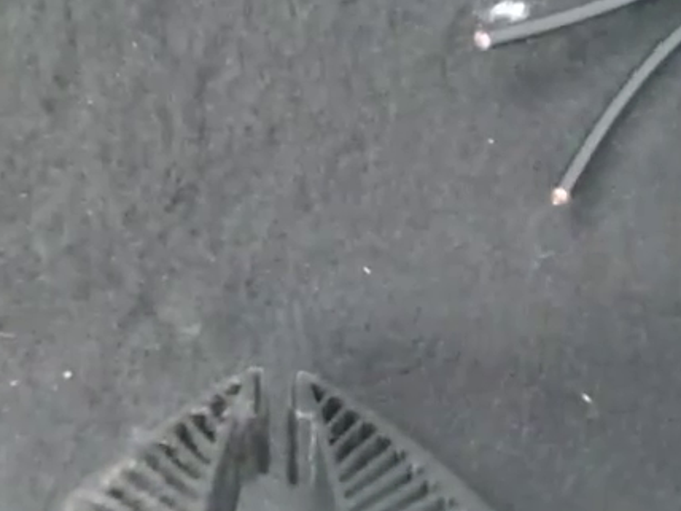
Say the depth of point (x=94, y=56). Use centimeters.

Roughly 14.6 centimeters

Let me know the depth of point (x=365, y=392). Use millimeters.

Roughly 131 millimeters

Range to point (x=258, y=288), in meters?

Roughly 0.133 meters

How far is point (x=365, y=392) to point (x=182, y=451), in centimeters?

Roughly 3.9 centimeters

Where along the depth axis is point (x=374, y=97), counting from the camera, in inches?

Roughly 5.4 inches

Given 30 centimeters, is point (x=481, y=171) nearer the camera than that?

Yes

